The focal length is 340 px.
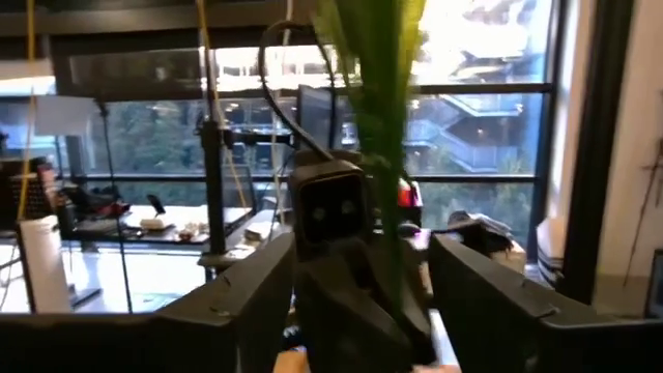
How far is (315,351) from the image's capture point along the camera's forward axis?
165 millimetres

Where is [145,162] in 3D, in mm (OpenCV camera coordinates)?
(-1878, -274, 3309)

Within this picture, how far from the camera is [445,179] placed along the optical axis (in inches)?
128.13

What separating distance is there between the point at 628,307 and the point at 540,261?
0.642 m

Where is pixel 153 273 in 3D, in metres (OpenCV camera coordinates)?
(-1.713, 0.788, 3.155)

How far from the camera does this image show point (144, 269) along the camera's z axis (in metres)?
3.204

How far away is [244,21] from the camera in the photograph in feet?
9.480

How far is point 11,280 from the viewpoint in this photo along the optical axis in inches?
112.52

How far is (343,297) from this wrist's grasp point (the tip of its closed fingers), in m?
0.057

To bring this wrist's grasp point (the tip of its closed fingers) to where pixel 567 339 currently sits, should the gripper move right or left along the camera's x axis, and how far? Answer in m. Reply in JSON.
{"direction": "right", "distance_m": 0.026}

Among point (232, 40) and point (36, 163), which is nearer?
point (36, 163)

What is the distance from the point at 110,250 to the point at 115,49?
6.784ft

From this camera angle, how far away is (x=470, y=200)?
10.698 ft

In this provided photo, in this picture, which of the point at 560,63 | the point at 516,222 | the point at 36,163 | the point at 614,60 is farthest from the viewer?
the point at 516,222

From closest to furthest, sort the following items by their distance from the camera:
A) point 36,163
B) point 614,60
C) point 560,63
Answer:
point 614,60, point 36,163, point 560,63

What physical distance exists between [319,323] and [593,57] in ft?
1.701

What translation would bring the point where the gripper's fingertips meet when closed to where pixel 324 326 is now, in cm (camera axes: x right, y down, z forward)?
(-1.5, 4.6, 5.0)

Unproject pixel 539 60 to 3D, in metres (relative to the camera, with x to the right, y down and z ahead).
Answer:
(1.811, -1.144, 2.942)

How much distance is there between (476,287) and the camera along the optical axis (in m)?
0.077

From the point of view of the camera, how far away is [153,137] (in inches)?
128.23

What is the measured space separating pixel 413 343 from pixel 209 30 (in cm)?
339.1

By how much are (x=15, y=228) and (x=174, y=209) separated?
865 millimetres

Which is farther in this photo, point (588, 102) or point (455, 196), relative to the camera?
point (455, 196)

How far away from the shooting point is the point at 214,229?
101.0cm

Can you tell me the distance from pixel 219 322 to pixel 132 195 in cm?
389.4

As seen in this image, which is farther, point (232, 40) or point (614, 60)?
point (232, 40)

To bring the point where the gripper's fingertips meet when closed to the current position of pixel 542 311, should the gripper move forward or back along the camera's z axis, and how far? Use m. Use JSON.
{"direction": "back", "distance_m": 0.049}
